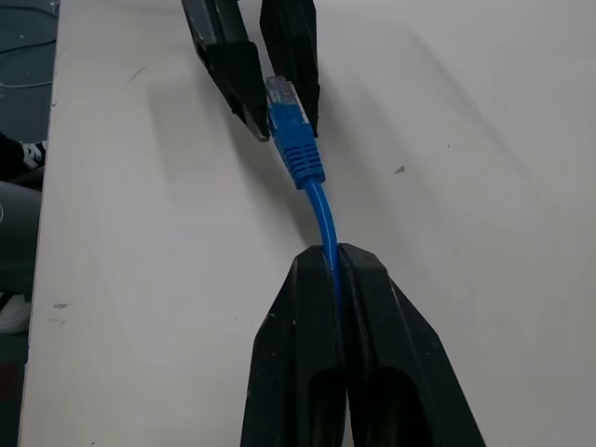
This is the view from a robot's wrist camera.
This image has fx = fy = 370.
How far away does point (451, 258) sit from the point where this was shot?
around 15.6 centimeters
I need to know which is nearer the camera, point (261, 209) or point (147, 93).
point (261, 209)
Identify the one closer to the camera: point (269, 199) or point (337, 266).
point (337, 266)
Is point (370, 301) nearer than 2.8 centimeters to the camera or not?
nope
